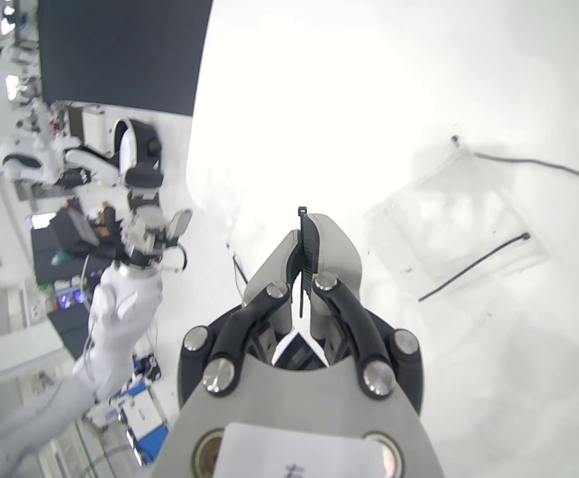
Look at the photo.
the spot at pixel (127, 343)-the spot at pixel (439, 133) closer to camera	spot at pixel (439, 133)
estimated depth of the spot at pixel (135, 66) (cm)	105
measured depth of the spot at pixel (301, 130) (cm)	27
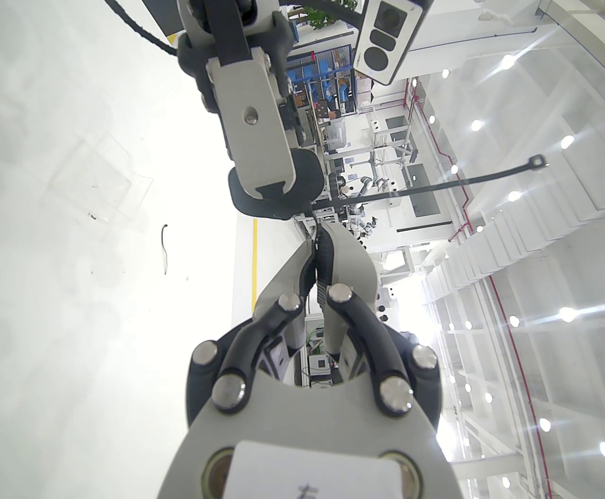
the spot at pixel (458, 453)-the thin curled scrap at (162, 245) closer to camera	thin curled scrap at (162, 245)
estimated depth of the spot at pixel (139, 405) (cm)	32
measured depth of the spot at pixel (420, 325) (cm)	647
